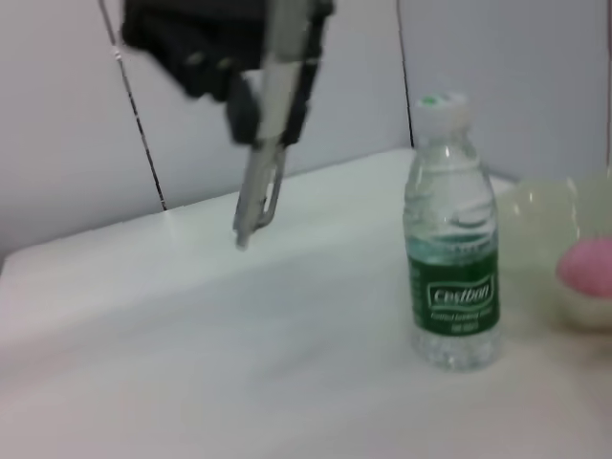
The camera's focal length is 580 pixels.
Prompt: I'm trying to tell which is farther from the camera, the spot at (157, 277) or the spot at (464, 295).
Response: spot at (157, 277)

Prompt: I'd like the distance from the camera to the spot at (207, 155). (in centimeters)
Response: 82.0

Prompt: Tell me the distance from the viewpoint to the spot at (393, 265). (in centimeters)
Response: 55.1

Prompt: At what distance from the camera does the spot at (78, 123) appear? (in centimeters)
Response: 74.3

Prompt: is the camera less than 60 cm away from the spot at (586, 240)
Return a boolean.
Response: True

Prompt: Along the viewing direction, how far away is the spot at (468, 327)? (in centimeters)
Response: 37.3

